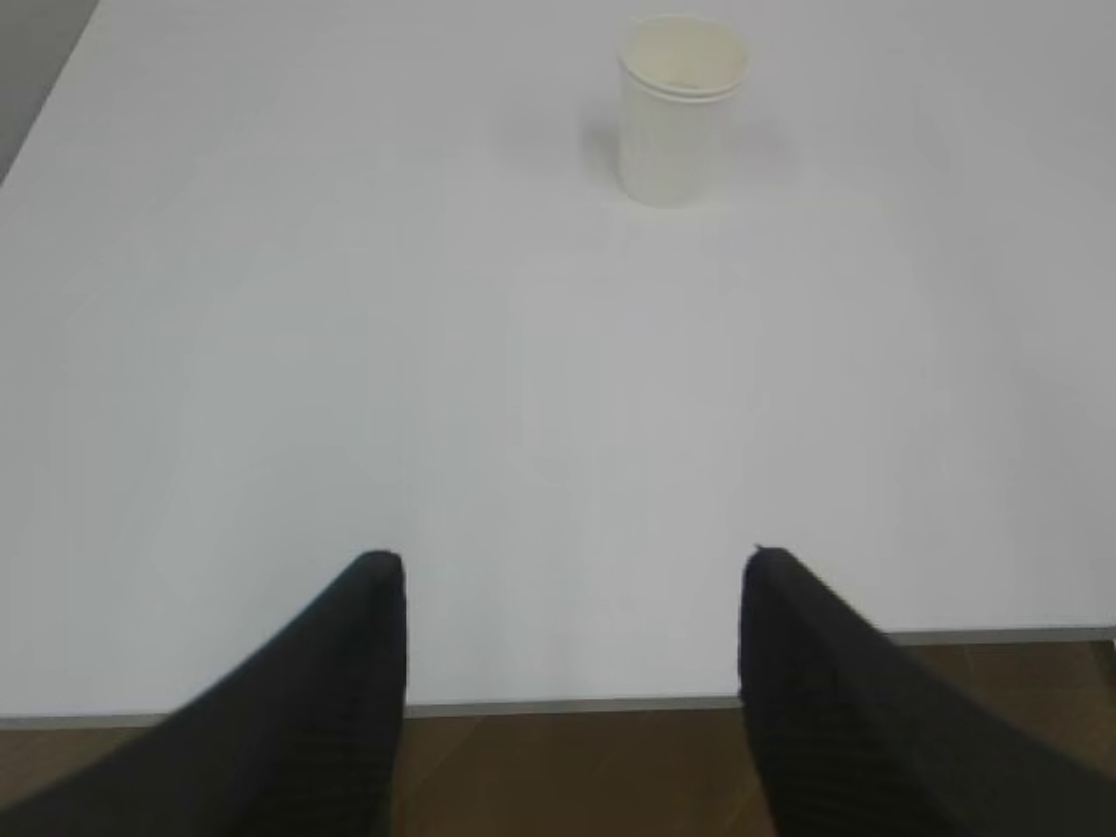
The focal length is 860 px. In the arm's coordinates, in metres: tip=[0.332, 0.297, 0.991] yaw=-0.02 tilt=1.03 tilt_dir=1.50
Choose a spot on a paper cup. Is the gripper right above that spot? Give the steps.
Paper cup: at (680, 108)
Going straight down, the gripper lands: below the picture
Error right in the picture ≈ 0.072 m
Error up in the picture ≈ 0.350 m
Picture right, in the arm's axes = (cos(yaw), sin(yaw)) = (cos(-0.02), sin(-0.02)) = (1.000, -0.020)
Picture up, in the arm's axes = (-sin(yaw), cos(yaw)) = (0.020, 1.000)
Move = error right × picture right + error up × picture up = 0.072 × (1.000, -0.020) + 0.350 × (0.020, 1.000) = (0.079, 0.349) m
Goal = tip + move = (0.332, 0.297) + (0.079, 0.349) = (0.411, 0.646) m
Length of the move = √(0.079² + 0.349²) = 0.358 m
Lined up (within 0.02 m)? 0.358 ≥ 0.02, so no
